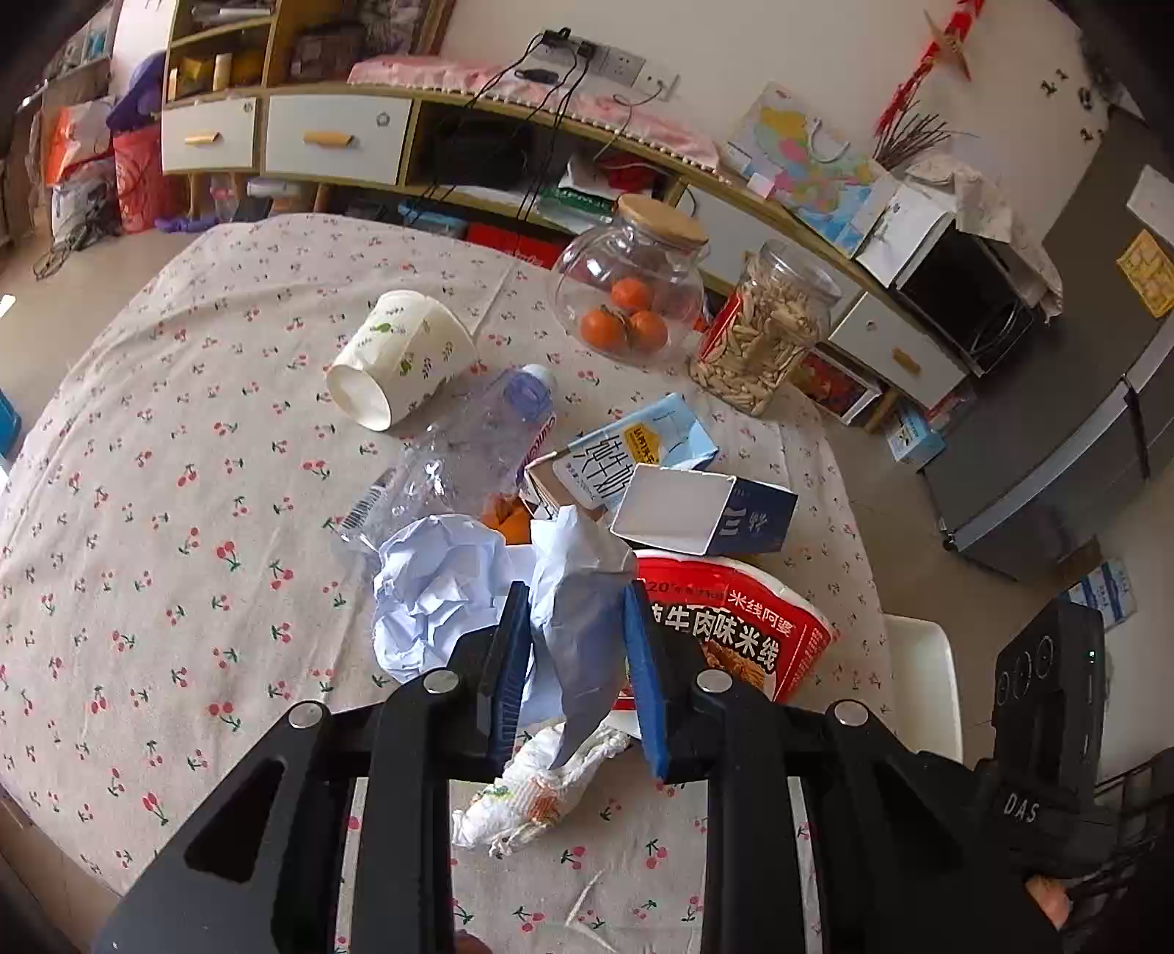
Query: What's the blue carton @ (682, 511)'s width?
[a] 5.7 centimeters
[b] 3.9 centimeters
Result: [b]
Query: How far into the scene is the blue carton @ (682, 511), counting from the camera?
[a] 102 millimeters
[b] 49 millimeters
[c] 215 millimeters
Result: [c]
